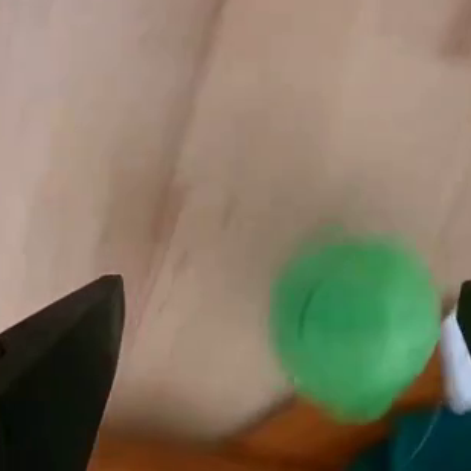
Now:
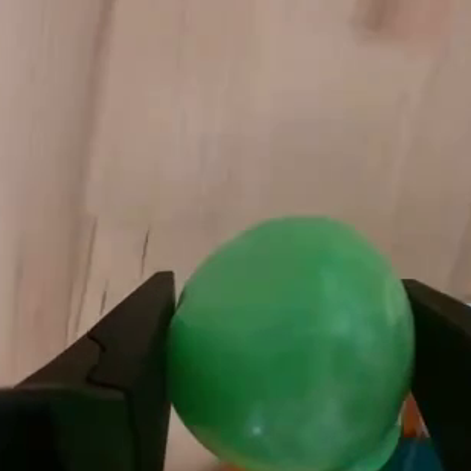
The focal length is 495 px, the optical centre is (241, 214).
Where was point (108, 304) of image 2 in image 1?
[186, 266]
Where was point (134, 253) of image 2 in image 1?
[216, 223]
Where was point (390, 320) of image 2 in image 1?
moved
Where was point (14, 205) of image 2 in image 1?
[110, 169]
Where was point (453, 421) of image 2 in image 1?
on the gripper
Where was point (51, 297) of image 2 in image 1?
[133, 256]
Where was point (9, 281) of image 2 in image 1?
[97, 237]
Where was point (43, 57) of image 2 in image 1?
[155, 37]
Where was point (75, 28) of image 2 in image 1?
[188, 15]
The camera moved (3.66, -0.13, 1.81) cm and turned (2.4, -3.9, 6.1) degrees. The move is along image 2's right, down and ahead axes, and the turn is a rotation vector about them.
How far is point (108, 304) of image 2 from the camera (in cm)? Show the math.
Match in image 1: (186, 266)
Lens distortion: small
Without the rotation = (186, 266) rotated by (-2.4, 3.9, -6.1) degrees = (227, 291)
Parallax in x = 227 - 108 = 119 px
Pixels from centre = 227 - 241 = -14 px
Depth = (focal length * move right - pixels from centre * move ahead) / parallax = (495 * 3.66 - (-14) * 1.81) / 119 = (1811.7 - (-25.34)) / 119 = 1837.04 / 119 = 15.4 cm
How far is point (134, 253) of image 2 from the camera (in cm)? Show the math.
Match in image 1: (216, 223)
Lens distortion: small
Without the rotation = (216, 223) rotated by (-2.4, 3.9, -6.1) degrees = (252, 245)
Parallax in x = 252 - 134 = 118 px
Pixels from centre = 252 - 241 = 11 px
Depth = (focal length * move right - pixels from centre * move ahead) / parallax = (495 * 3.66 - 11 * 1.81) / 118 = (1811.7 - 19.91) / 118 = 1791.79 / 118 = 15.2 cm
